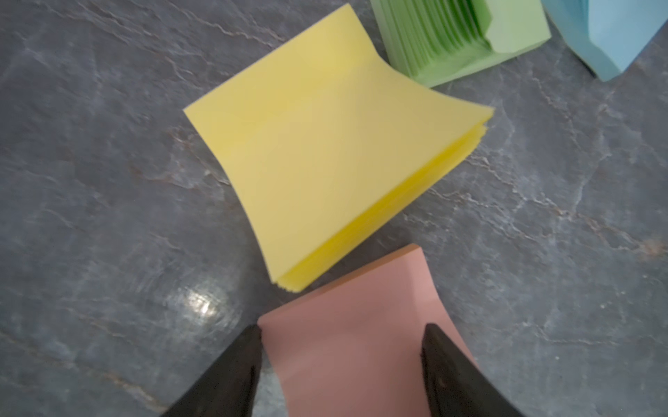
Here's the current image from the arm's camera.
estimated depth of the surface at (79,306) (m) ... 0.091
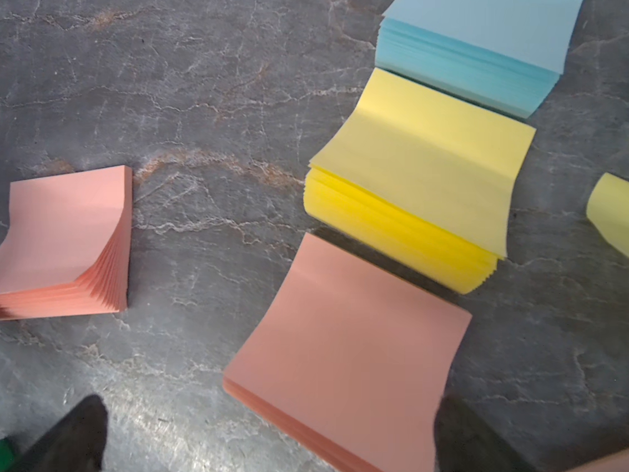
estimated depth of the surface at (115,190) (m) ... 0.200
